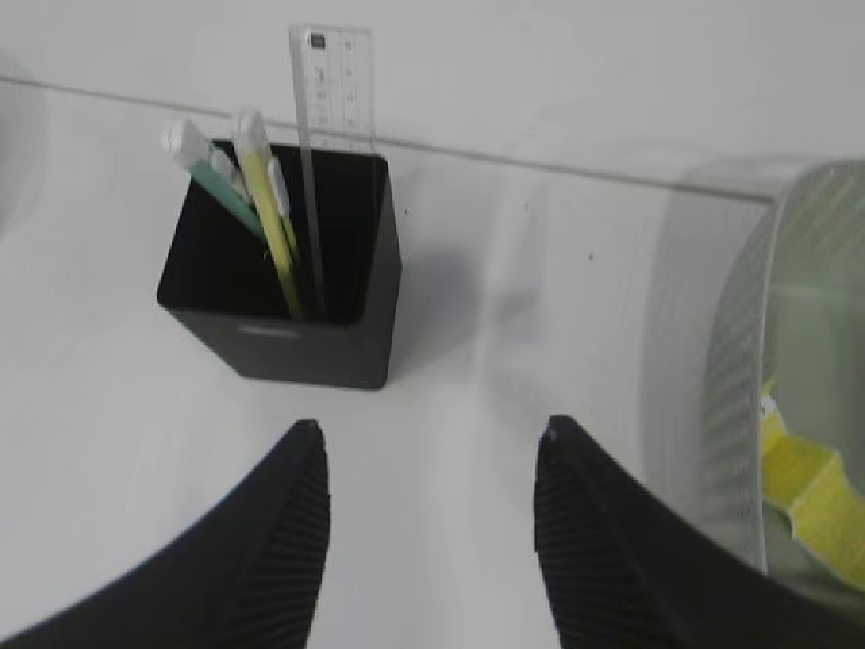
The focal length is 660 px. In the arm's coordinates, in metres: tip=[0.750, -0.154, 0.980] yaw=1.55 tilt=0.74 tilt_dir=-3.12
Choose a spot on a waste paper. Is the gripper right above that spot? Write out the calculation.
Waste paper: pixel (811, 479)
Spot straight below the gripper: (436, 482)
Offset right in the picture ≈ 0.160 m
Offset up in the picture ≈ -0.001 m
Picture right, in the arm's axes = (cos(yaw), sin(yaw)) = (cos(1.55), sin(1.55)) = (0.021, 1.000)
Picture up, in the arm's axes = (-sin(yaw), cos(yaw)) = (-1.000, 0.021)
Move = offset right * picture right + offset up * picture up = 0.160 * (0.021, 1.000) + (-0.001) * (-1.000, 0.021) = (0.004, 0.160) m
Goal = tip + move = (0.750, -0.154) + (0.004, 0.160) = (0.754, 0.006) m
Length of the move = sqrt(0.004^2 + 0.160^2) = 0.160 m
Lined up (within 0.02 m)? 0.160 >= 0.02, so no
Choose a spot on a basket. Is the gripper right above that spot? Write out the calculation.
Basket: pixel (737, 392)
Spot straight below the gripper: (436, 482)
Offset right in the picture ≈ 0.112 m
Offset up in the picture ≈ 0.028 m
Picture right, in the arm's axes = (cos(yaw), sin(yaw)) = (cos(1.55), sin(1.55)) = (0.021, 1.000)
Picture up, in the arm's axes = (-sin(yaw), cos(yaw)) = (-1.000, 0.021)
Move = offset right * picture right + offset up * picture up = 0.112 * (0.021, 1.000) + 0.028 * (-1.000, 0.021) = (-0.026, 0.113) m
Goal = tip + move = (0.750, -0.154) + (-0.026, 0.113) = (0.724, -0.041) m
Length of the move = sqrt((-0.026)^2 + 0.113^2) = 0.116 m
Lined up (within 0.02 m)? 0.116 >= 0.02, so no
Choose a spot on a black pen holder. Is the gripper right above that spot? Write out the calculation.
Black pen holder: pixel (314, 352)
Spot straight below the gripper: (436, 482)
Offset right in the picture ≈ -0.047 m
Offset up in the picture ≈ 0.047 m
Picture right, in the arm's axes = (cos(yaw), sin(yaw)) = (cos(1.55), sin(1.55)) = (0.021, 1.000)
Picture up, in the arm's axes = (-sin(yaw), cos(yaw)) = (-1.000, 0.021)
Move = offset right * picture right + offset up * picture up = -0.047 * (0.021, 1.000) + 0.047 * (-1.000, 0.021) = (-0.048, -0.046) m
Goal = tip + move = (0.750, -0.154) + (-0.048, -0.046) = (0.702, -0.200) m
Length of the move = sqrt((-0.048)^2 + (-0.046)^2) = 0.066 m
Lined up (within 0.02 m)? 0.066 >= 0.02, so no
